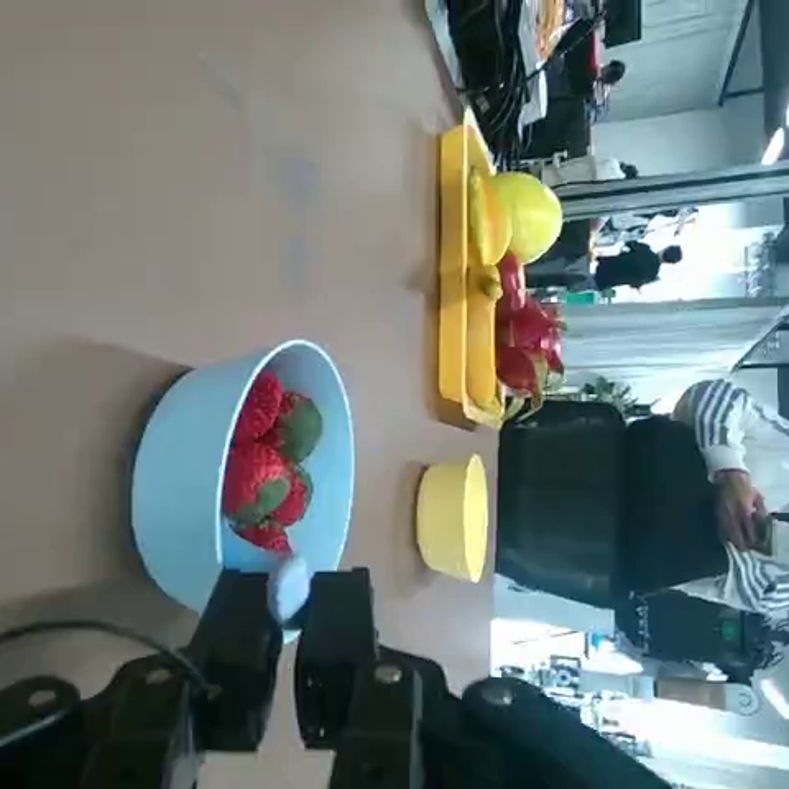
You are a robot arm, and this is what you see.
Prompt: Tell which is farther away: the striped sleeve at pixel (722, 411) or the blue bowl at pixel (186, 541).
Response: striped sleeve

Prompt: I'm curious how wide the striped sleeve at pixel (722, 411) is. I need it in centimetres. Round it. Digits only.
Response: 12

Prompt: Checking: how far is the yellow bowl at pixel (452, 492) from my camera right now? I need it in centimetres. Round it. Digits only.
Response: 56

